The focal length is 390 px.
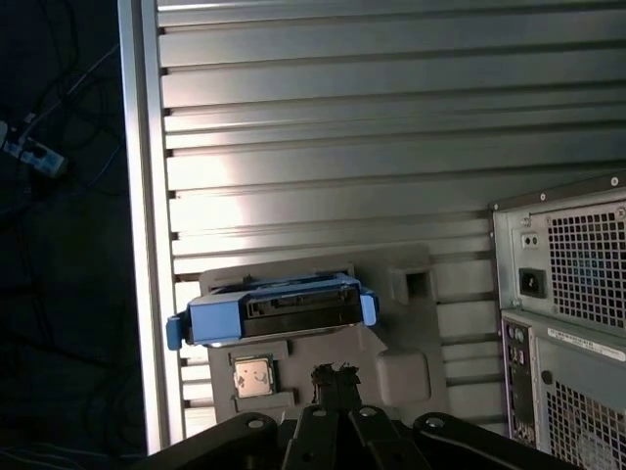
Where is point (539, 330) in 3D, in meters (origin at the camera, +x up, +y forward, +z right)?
(-0.071, 0.301, 0.178)

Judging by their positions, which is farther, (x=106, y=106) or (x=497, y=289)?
(x=106, y=106)

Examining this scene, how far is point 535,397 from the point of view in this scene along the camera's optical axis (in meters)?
0.310

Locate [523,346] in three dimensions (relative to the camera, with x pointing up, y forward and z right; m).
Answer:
(-0.090, 0.324, 0.178)

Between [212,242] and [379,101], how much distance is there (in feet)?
0.686

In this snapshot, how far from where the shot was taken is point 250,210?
369 mm

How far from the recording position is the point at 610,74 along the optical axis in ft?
1.237

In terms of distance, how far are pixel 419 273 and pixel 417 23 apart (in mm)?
244

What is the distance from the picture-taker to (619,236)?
0.237 meters

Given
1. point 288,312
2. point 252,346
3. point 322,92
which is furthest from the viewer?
point 322,92

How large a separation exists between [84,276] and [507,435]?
1.182m

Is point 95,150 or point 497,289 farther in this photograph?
point 95,150

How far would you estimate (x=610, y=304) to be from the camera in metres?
0.248

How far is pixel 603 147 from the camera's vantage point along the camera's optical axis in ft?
1.233

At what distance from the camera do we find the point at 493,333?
0.370m

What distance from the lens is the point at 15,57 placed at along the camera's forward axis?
3.828 ft

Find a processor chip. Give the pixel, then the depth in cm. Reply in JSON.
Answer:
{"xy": [251, 376], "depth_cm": 34.6}

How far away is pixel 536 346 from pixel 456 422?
0.245 m

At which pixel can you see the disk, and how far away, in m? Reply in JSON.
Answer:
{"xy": [280, 308], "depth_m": 0.213}
